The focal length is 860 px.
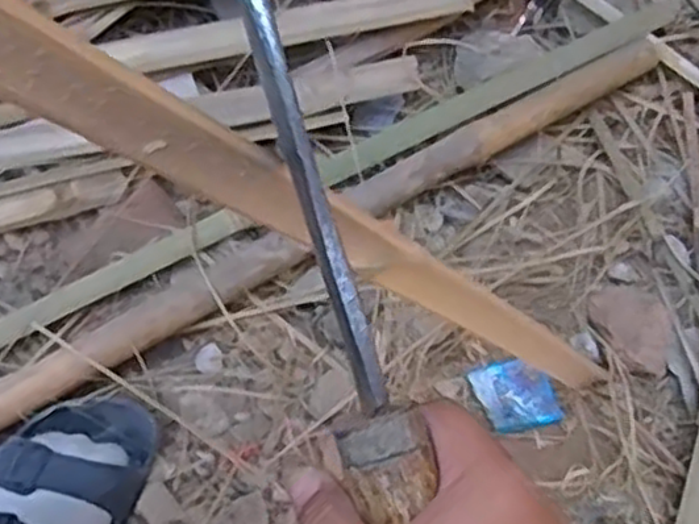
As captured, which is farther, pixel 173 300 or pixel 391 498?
pixel 173 300

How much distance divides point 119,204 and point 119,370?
140mm

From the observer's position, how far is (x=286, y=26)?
2.501 feet

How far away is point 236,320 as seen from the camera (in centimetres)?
74.3

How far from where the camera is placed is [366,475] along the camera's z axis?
27.7 centimetres

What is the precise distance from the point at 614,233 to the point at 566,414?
174 millimetres

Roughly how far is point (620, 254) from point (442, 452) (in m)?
0.56

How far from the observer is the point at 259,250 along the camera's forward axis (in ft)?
2.38

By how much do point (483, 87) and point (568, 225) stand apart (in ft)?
0.50

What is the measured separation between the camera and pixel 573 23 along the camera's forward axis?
866mm

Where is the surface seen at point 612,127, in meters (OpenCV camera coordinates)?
(0.255, -0.131, 0.833)

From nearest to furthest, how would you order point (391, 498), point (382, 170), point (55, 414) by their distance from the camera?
point (391, 498) < point (55, 414) < point (382, 170)

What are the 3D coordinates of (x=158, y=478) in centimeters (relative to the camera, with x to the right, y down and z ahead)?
(-15.2, 17.3, 69.2)

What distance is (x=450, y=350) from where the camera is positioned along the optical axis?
765 mm

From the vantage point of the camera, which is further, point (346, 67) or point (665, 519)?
point (346, 67)

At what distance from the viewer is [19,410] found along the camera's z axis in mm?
691

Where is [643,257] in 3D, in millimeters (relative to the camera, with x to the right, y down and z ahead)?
(271, -4, 793)

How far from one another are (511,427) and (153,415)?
0.30 meters

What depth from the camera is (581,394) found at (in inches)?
30.08

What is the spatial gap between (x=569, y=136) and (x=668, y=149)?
9.4 centimetres

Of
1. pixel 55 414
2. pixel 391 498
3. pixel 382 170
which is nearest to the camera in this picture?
pixel 391 498

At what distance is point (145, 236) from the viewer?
2.481ft
